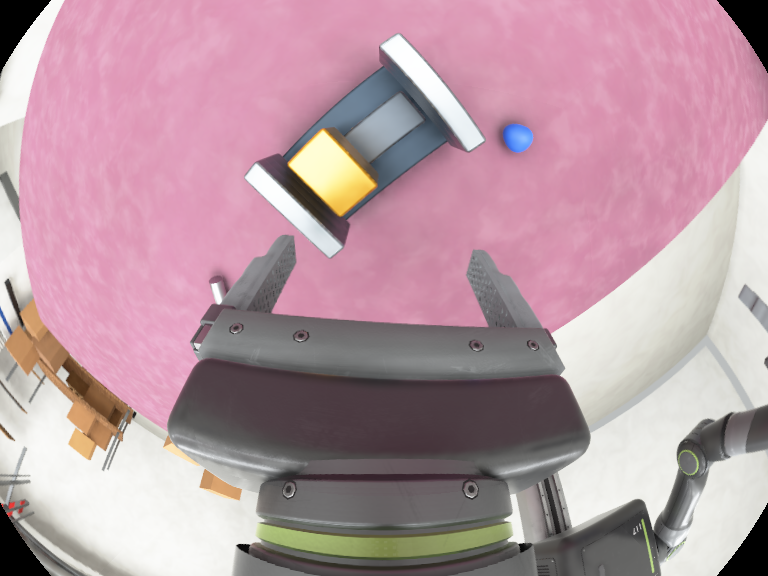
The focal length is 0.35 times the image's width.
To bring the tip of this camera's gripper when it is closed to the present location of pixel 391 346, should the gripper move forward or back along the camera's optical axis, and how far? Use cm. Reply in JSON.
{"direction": "back", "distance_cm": 9.1}

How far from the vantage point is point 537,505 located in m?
0.445

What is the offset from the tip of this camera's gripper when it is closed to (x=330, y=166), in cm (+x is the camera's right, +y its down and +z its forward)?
(-3.8, -6.6, 1.0)

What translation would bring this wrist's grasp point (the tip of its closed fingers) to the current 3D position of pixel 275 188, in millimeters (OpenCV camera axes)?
(-77, -50, 6)

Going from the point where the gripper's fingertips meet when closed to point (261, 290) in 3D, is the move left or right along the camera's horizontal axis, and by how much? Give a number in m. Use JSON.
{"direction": "left", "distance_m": 0.054}

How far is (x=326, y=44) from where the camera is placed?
0.547 feet

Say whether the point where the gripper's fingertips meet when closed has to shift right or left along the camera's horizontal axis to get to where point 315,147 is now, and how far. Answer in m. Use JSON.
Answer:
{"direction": "left", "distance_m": 0.048}

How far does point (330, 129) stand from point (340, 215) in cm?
6.7

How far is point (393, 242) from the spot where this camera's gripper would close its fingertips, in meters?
0.132

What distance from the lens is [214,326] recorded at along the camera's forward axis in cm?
6.9

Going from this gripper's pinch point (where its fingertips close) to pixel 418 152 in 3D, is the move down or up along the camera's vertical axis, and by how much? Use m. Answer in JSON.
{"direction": "up", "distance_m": 0.100}

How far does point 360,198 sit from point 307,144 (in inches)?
2.22

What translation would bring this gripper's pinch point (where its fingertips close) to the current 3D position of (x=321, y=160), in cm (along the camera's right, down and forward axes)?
(-4.4, -7.0, 0.7)

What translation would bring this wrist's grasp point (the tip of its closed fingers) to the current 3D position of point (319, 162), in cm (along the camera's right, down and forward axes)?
(-4.6, -6.9, 0.8)

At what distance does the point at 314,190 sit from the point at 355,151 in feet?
0.158

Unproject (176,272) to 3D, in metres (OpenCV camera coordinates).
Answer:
(-0.308, -0.023, 0.309)

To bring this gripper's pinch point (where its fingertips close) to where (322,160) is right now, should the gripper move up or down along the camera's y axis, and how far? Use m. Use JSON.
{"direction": "up", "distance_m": 0.070}

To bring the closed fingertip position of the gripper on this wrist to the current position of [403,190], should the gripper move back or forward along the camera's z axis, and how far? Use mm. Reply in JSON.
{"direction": "forward", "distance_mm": 94}

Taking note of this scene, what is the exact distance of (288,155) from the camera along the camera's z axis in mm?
212

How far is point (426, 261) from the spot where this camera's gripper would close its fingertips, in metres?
0.151
